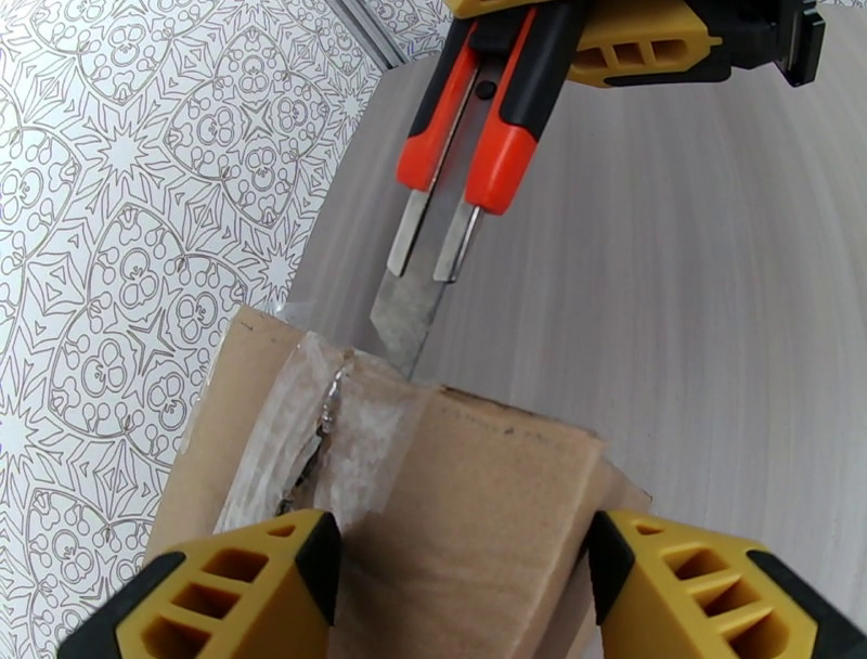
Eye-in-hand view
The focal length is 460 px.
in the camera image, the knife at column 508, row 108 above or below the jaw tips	above
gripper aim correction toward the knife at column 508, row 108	1 centimeter to the right, 8 centimeters up
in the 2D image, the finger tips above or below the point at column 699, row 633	above
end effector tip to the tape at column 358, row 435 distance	4 centimeters
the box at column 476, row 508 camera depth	8 centimeters
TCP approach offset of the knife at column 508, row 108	4 centimeters
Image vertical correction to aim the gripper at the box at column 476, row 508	up
